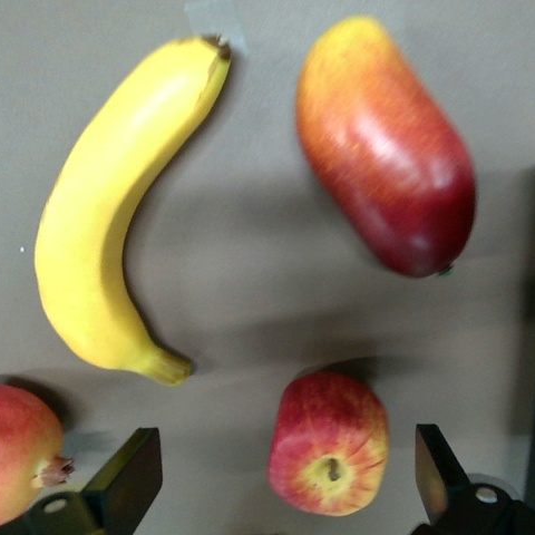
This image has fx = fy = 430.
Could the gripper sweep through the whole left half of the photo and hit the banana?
Yes.
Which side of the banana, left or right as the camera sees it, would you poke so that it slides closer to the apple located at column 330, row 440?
Left.
